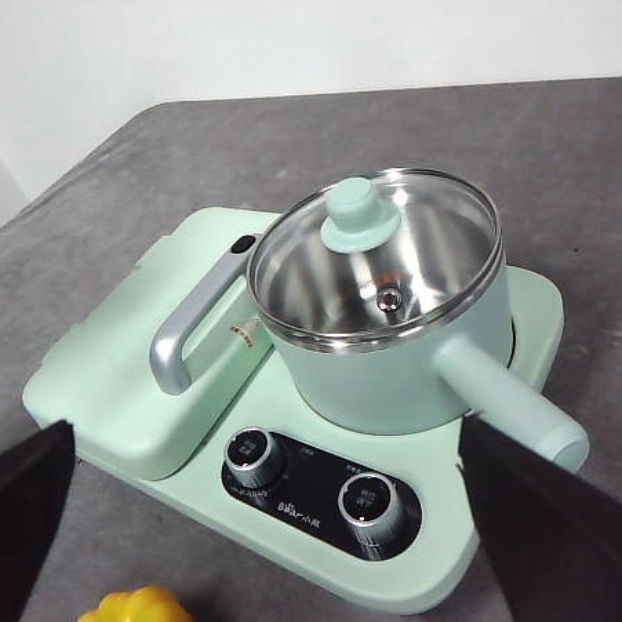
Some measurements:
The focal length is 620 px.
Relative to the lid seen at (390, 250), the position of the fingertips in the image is lower.
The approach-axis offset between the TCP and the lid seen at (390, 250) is 26.0 cm.
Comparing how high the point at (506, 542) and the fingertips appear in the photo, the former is lower.
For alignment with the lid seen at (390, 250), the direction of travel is right.
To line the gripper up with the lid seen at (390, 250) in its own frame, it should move 7.6 cm right and 4.4 cm down.
